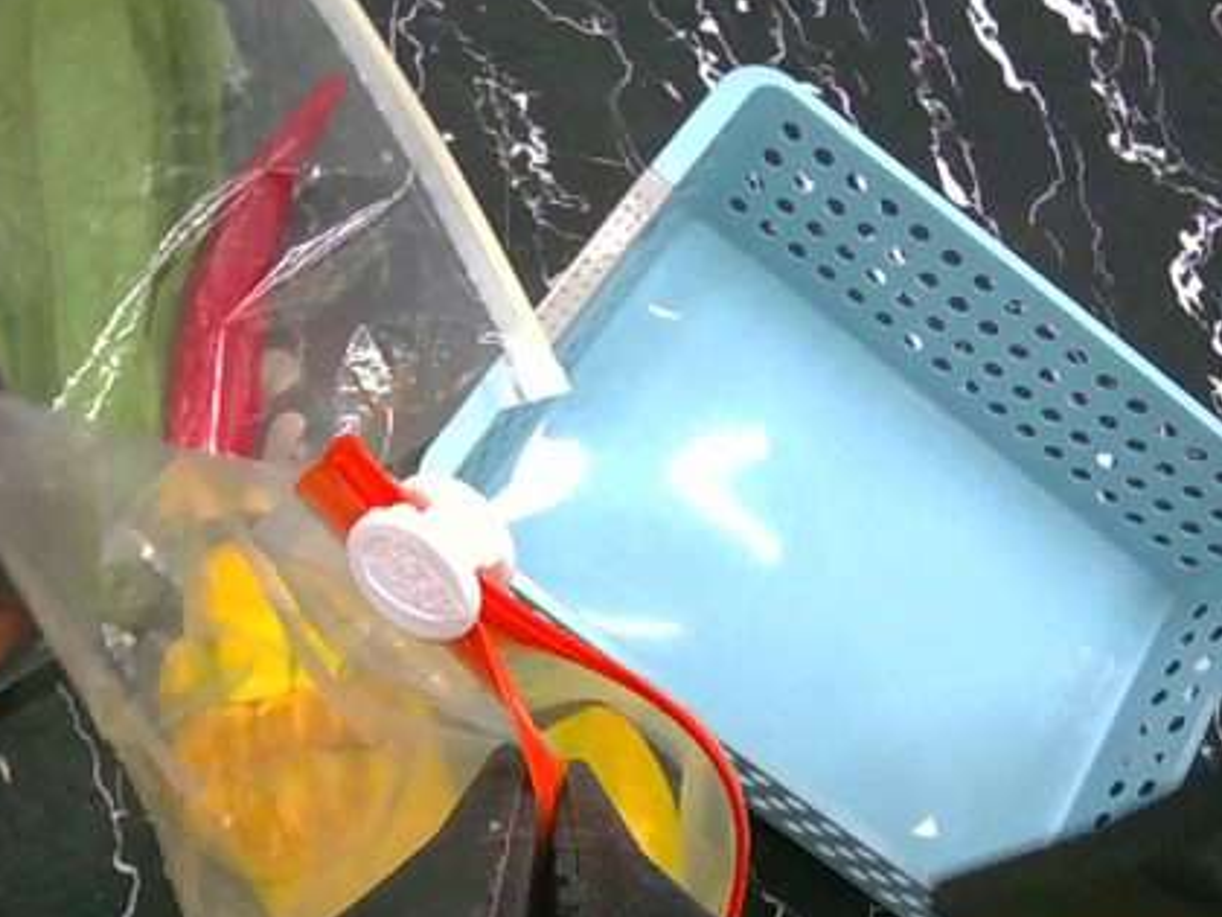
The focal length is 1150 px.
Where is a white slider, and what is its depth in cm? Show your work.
Position in the image: (420, 563)
Endpoints: (383, 507), (479, 603)
Size in pixels = √((479 − 383)² + (603 − 507)²) = 136 px
True size ≈ 1.4 cm
Depth = focal length × true size / size in pixels = 1150 × 1.4 / 136 = 11.8 cm
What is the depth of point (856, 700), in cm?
44.4
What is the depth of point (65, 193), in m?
0.353
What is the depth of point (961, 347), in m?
0.447
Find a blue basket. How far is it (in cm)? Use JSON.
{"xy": [848, 484], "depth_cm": 46.2}
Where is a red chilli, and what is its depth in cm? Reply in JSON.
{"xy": [219, 411], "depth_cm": 36.5}
